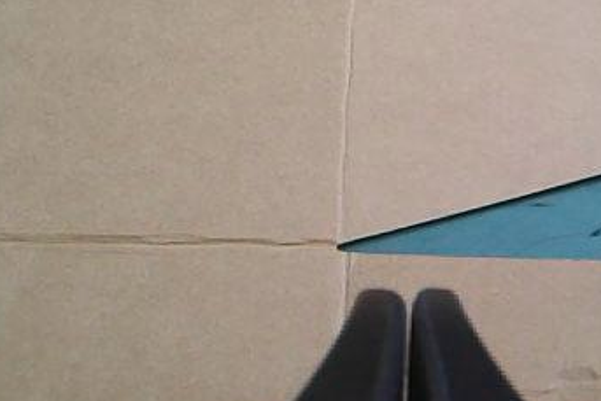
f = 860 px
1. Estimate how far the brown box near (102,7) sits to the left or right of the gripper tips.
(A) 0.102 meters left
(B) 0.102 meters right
(A) 0.102 meters left
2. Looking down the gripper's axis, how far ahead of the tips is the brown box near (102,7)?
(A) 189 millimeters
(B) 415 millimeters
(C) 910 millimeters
(A) 189 millimeters
